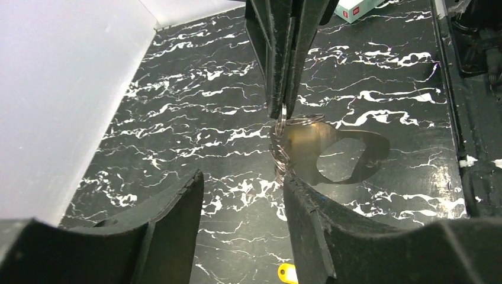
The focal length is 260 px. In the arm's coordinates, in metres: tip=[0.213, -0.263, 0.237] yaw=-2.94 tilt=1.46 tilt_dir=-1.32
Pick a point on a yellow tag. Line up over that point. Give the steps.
Yellow tag: pixel (286, 271)
Spot straight below the gripper: (311, 246)
Error right in the picture ≈ -0.034 m
Error up in the picture ≈ -0.029 m
Picture right, in the arm's axes = (cos(yaw), sin(yaw)) = (cos(-2.94), sin(-2.94)) = (-0.980, -0.200)
Picture up, in the arm's axes = (-sin(yaw), cos(yaw)) = (0.200, -0.980)
Move = error right × picture right + error up × picture up = -0.034 × (-0.980, -0.200) + (-0.029) × (0.200, -0.980) = (0.028, 0.035) m
Goal = tip + move = (0.213, -0.263) + (0.028, 0.035) = (0.241, -0.228) m
Distance to move = √(0.028² + 0.035²) = 0.045 m
Lined up before moving (within 0.02 m)? 0.045 ≥ 0.02, so no
